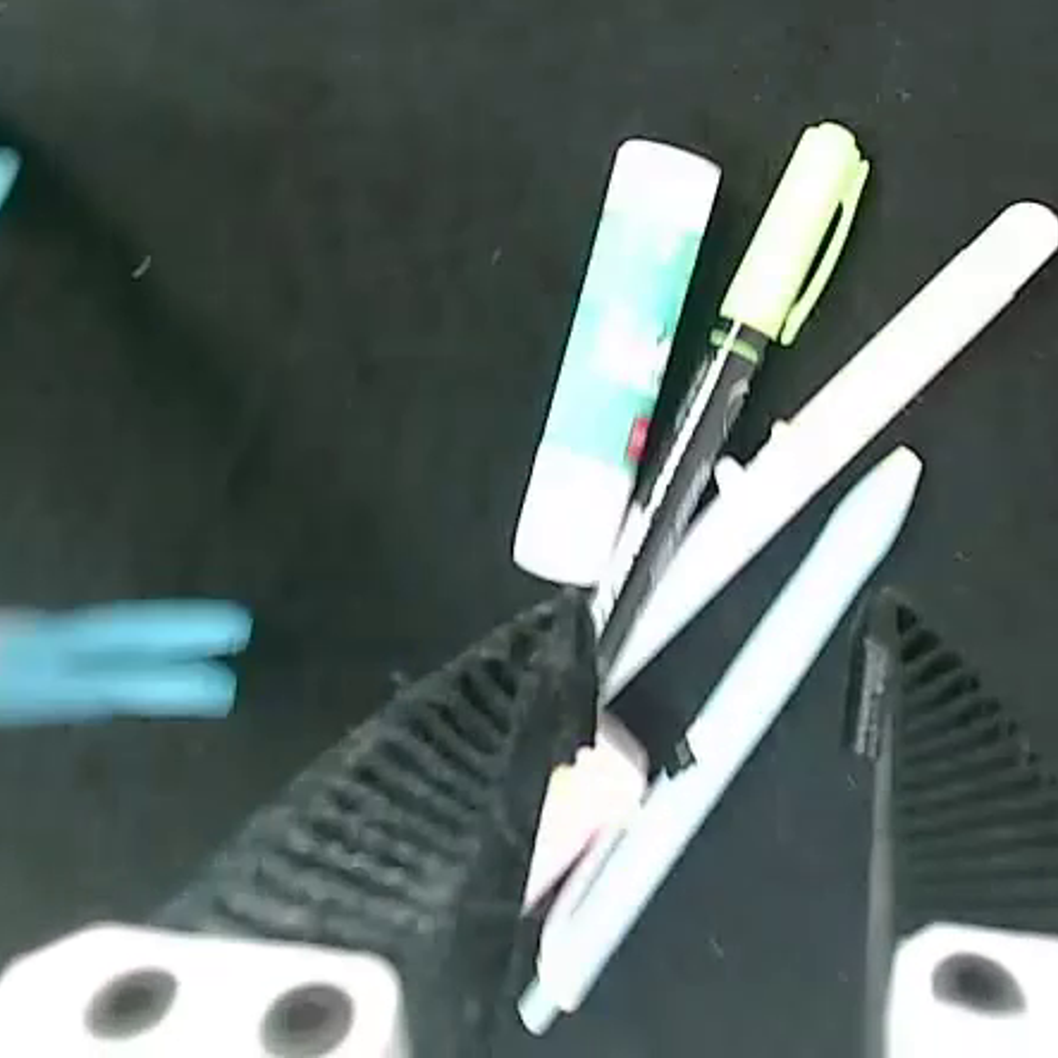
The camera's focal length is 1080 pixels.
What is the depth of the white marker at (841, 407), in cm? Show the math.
True size ≈ 10.6 cm
Endpoints: (650, 597), (1045, 206)
Size in the image = √((1045 − 650)² + (597 − 206)²) = 556 px
Depth = focal length × true size / size in the image = 1080 × 10.6 / 556 = 20.6 cm
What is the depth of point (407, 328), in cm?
22.0
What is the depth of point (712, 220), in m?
0.212
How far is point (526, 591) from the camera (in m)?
0.229
